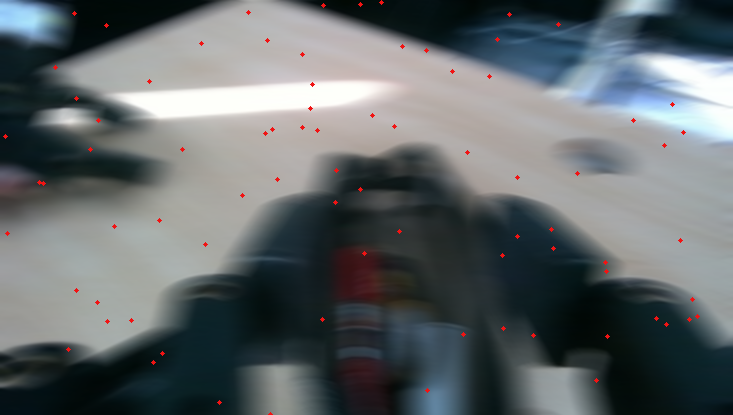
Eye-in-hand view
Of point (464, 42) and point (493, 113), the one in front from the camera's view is point (493, 113).
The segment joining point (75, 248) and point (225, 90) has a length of 21.6 centimetres.
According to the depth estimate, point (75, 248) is 26.7 centimetres from the camera.
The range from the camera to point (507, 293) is 9.1 centimetres.
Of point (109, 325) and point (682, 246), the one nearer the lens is point (109, 325).
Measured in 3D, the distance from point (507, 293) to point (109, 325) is 24.0 centimetres.
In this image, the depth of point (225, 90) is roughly 40.5 centimetres.
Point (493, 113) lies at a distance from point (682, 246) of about 19.0 centimetres.
